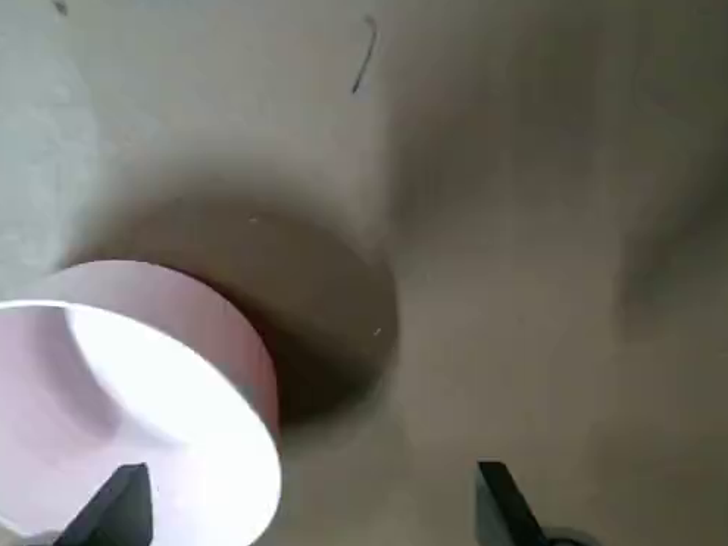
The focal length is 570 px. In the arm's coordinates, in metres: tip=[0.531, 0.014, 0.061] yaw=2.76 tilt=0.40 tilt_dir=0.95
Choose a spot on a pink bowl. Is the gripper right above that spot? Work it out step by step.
Pink bowl: pixel (122, 362)
Spot straight below the gripper: (342, 338)
Offset right in the image ≈ -0.088 m
Offset up in the image ≈ -0.017 m
Image right, in the arm's axes = (cos(yaw), sin(yaw)) = (cos(2.76), sin(2.76)) = (-0.928, 0.372)
Image up, in the arm's axes = (-sin(yaw), cos(yaw)) = (-0.372, -0.928)
Move = offset right × image right + offset up × image up = -0.088 × (-0.928, 0.372) + (-0.017) × (-0.372, -0.928) = (0.088, -0.017) m
Target = tip + move = (0.531, 0.014) + (0.088, -0.017) = (0.619, -0.003) m
Distance to move = √(0.088² + (-0.017)²) = 0.090 m
Lined up (within 0.02 m)? 0.090 ≥ 0.02, so no
